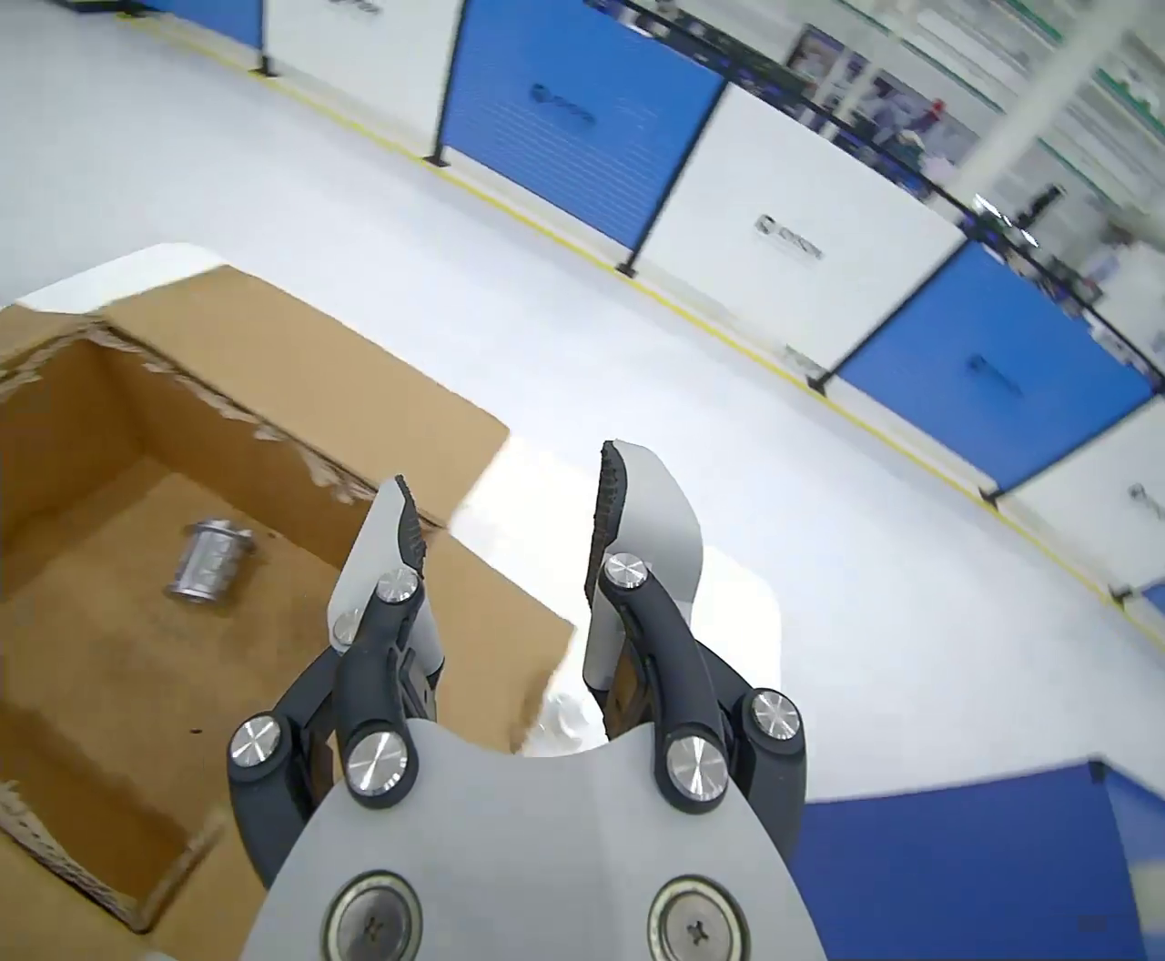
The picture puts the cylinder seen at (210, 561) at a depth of 35.3 cm.
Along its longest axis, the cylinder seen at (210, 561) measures 6.6 cm.
